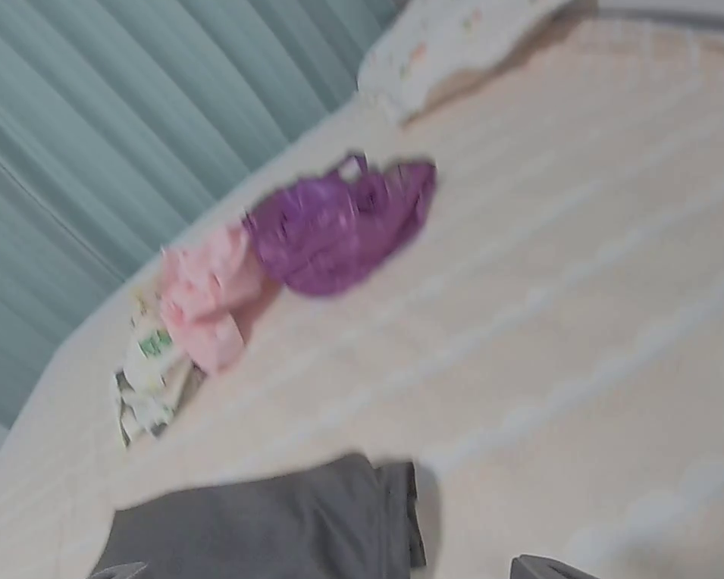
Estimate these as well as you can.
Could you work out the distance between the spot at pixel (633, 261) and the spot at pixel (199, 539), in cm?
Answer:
35
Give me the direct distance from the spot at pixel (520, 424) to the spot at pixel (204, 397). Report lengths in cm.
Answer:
33
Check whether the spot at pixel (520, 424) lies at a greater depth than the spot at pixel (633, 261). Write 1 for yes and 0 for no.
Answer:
0
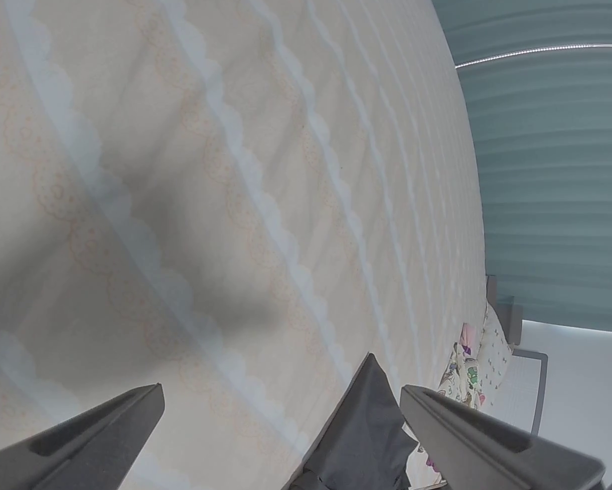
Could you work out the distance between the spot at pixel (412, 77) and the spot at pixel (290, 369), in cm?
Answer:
46
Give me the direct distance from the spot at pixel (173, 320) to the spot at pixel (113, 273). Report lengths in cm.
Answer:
4
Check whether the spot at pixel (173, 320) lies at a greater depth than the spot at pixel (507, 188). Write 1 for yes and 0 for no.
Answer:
0
